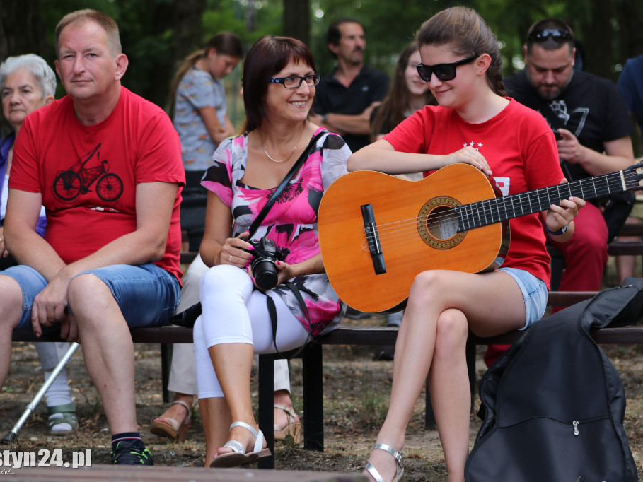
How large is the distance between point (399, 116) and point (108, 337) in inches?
202

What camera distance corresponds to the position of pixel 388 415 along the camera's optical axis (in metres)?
5.46

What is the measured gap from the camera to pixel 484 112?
6399 millimetres

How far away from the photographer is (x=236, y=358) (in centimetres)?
570

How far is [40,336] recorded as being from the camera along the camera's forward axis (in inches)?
257

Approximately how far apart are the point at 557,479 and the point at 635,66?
642cm

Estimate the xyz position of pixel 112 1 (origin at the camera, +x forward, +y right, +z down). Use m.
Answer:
(33.81, -4.25, -4.87)

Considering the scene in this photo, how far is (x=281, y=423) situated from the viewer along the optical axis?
24.9 feet

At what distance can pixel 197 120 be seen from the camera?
12881 mm

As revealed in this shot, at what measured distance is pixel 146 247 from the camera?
6.72 meters

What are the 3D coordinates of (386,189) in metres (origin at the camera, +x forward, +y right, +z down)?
(6.35, 0.25, -0.20)

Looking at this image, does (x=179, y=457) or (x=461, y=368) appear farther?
(x=179, y=457)

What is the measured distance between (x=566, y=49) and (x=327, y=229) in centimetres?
284

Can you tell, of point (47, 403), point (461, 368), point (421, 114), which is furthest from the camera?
point (47, 403)

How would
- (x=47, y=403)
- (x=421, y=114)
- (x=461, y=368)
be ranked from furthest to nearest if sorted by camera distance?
(x=47, y=403) → (x=421, y=114) → (x=461, y=368)

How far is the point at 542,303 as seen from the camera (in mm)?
6208

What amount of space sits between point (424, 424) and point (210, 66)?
543cm

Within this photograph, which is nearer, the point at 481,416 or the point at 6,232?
the point at 481,416

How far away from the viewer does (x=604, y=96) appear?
29.8ft

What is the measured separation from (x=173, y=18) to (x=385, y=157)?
22.2 metres

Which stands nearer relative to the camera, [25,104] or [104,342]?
[104,342]

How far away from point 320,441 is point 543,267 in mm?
1321

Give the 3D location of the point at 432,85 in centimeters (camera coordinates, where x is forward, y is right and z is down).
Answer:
(631, 42, -59)
